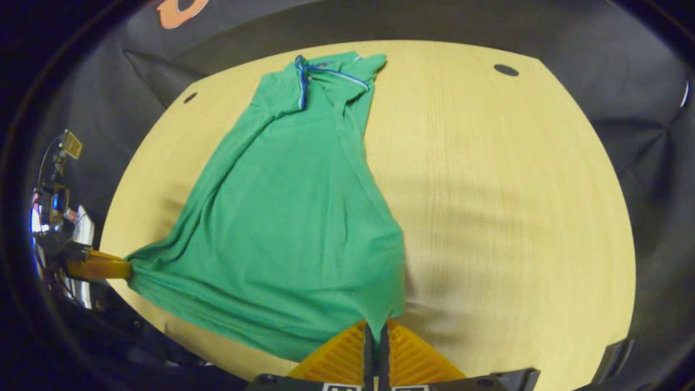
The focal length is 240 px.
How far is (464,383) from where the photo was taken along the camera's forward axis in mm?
50

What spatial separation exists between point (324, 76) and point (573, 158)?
1.436ft

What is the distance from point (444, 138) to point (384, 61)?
25.4cm

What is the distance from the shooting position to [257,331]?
7.45 inches

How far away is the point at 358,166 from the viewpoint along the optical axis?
0.27 m

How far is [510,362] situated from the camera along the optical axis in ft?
0.41

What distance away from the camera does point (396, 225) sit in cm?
22.5

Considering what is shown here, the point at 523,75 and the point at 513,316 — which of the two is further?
the point at 523,75

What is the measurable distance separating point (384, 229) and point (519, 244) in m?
0.14

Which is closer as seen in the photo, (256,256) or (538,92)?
(256,256)

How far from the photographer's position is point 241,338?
0.19 m

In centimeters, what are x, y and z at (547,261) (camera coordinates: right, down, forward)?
(20.2, 7.1, 16.8)

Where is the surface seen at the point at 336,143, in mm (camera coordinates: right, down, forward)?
(-15, -76, 299)

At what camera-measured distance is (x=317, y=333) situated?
0.590 feet

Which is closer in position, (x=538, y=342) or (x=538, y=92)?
(x=538, y=342)

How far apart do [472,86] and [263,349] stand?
0.51 meters

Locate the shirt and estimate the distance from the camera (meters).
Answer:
(289, 227), 0.250 meters

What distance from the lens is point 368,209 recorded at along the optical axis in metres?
0.24
